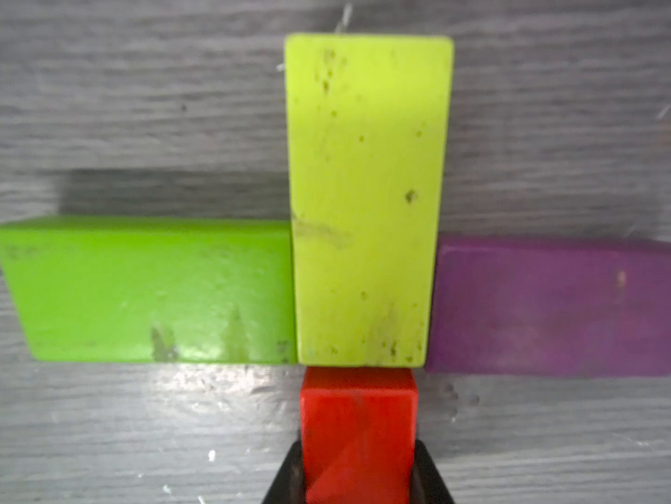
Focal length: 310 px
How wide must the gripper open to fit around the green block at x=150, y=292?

I'd estimate 3.0 centimeters.

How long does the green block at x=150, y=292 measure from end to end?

I make the green block at x=150, y=292 about 6.0 centimeters.

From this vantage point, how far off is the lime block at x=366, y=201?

5.8 centimeters.

